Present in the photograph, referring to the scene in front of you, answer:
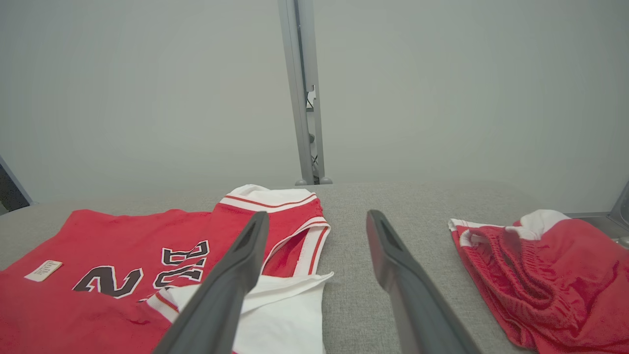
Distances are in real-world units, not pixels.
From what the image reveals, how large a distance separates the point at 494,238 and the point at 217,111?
26.96 inches

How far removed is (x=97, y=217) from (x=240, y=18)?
1.724 feet

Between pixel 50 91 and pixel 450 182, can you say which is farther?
pixel 50 91

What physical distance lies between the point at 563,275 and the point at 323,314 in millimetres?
207

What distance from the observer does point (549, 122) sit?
2.036 feet

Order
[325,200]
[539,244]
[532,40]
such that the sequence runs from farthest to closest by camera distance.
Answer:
[532,40] > [325,200] > [539,244]

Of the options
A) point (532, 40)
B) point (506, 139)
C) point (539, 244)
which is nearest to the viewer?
point (539, 244)

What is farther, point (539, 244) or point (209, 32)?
point (209, 32)

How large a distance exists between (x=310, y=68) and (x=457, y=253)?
0.554m

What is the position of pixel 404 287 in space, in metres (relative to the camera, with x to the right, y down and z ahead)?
(0.026, 0.027, 0.071)

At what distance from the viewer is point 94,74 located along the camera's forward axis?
0.635 meters

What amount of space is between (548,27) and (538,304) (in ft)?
2.281

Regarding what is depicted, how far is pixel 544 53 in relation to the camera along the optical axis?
55.1 cm

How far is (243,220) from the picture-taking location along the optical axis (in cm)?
32.5

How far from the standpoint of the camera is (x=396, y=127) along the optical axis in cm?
66.5

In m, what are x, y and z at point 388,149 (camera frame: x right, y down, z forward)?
(0.214, -0.133, 0.696)

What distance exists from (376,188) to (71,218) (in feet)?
1.571

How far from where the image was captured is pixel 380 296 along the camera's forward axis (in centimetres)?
22.3

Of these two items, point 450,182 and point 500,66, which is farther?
point 500,66

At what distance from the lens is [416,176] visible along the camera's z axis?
0.723m

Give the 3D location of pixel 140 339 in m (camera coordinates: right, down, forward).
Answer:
(-0.139, 0.115, 0.189)

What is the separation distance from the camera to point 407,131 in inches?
26.24

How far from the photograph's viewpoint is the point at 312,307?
7.78 inches
